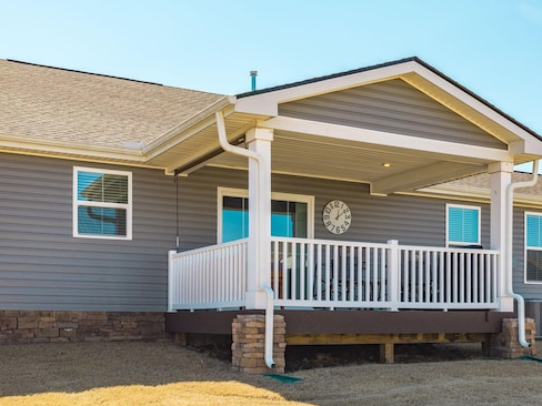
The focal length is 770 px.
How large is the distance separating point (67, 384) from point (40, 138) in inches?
170

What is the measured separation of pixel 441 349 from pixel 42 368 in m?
6.64

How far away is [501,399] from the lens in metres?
7.92

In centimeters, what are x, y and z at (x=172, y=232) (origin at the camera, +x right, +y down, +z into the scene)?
(-161, 48, 1247)

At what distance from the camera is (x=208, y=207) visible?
503 inches

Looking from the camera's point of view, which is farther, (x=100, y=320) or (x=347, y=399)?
(x=100, y=320)

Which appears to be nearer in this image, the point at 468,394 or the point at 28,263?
the point at 468,394

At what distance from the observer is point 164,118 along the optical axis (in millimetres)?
14281

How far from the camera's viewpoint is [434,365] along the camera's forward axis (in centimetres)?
1009

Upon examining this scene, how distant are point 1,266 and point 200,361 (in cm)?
337

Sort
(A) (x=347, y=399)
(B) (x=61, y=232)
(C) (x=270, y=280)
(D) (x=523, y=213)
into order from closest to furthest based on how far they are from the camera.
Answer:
1. (A) (x=347, y=399)
2. (C) (x=270, y=280)
3. (B) (x=61, y=232)
4. (D) (x=523, y=213)

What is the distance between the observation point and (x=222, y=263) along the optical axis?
10437 mm

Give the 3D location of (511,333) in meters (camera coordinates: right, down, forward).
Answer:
(3.53, 1.92, 11.32)

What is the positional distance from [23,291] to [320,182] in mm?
5496

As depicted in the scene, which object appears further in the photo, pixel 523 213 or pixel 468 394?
pixel 523 213

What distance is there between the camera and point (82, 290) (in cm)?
1168

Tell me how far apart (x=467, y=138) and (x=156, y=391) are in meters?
6.09

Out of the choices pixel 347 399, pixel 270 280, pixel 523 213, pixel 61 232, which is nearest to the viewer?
pixel 347 399

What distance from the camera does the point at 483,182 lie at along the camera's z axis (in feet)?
58.6

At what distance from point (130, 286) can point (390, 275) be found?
411 centimetres

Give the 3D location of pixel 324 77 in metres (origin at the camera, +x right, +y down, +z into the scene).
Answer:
(0.70, -1.63, 9.94)

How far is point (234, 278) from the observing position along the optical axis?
10.1 meters

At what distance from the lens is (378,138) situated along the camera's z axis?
1053 cm
